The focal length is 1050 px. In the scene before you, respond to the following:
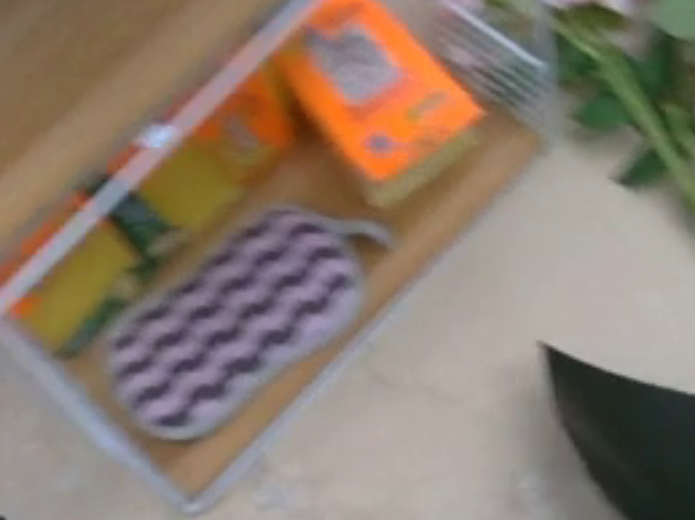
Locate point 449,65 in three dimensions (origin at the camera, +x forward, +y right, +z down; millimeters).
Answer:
(631, 60, -114)

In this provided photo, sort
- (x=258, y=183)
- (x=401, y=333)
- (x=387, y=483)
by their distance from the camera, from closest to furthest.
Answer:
(x=387, y=483)
(x=401, y=333)
(x=258, y=183)

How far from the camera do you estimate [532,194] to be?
61.8cm

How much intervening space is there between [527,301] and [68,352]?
264 millimetres

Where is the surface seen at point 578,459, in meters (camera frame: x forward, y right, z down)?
(0.540, 0.121, 0.105)

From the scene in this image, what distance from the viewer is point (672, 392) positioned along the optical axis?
0.545 metres

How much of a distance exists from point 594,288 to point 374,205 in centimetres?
13.3

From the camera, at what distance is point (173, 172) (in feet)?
1.913

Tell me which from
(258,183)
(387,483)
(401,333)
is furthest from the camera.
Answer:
(258,183)

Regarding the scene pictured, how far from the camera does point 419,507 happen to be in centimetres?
54.4

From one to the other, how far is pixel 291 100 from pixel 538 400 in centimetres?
22.5

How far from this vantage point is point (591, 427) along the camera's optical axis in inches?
21.42

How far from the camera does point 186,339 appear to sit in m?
0.580

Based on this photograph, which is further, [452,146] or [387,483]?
[452,146]

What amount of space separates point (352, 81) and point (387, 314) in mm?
133

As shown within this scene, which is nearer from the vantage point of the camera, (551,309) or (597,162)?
(551,309)

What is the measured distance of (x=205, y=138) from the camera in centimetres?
58.7

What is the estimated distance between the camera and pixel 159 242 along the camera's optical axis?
23.90 inches

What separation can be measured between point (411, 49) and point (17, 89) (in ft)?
0.880

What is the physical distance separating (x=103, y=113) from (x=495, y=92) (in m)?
0.301

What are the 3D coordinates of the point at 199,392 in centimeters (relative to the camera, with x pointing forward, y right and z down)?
(56.4, -8.0, 7.2)

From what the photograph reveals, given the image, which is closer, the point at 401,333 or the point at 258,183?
the point at 401,333

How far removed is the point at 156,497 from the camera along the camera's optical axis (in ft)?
1.883
